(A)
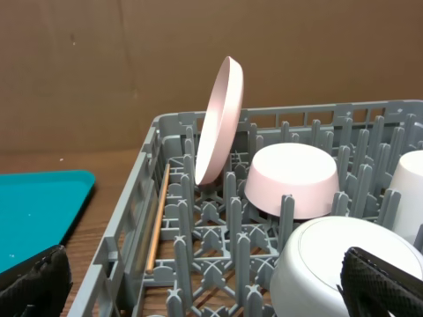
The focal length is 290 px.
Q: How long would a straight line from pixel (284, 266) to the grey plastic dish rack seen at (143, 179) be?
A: 19.1 cm
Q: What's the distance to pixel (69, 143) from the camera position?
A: 63.3 cm
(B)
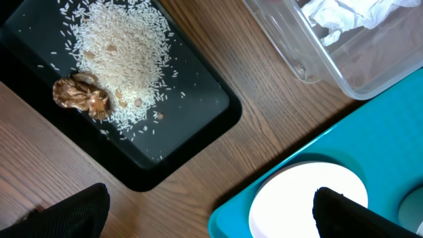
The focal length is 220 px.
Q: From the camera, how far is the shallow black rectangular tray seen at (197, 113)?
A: 29.4 cm
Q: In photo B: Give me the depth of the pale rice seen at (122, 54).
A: 26.0 cm
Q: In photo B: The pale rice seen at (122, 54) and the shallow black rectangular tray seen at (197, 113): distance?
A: 11.9 cm
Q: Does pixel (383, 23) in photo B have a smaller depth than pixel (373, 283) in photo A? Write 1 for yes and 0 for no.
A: 0
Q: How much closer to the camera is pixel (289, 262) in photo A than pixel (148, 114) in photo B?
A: 8.0 cm
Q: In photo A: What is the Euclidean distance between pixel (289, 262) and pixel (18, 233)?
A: 37.1 cm
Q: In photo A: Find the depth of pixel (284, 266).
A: 21.4 cm
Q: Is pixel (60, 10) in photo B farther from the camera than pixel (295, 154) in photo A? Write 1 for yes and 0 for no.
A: 0
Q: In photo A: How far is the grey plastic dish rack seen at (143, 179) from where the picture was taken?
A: 33.8 cm
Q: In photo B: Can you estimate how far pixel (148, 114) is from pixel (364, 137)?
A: 31.6 cm
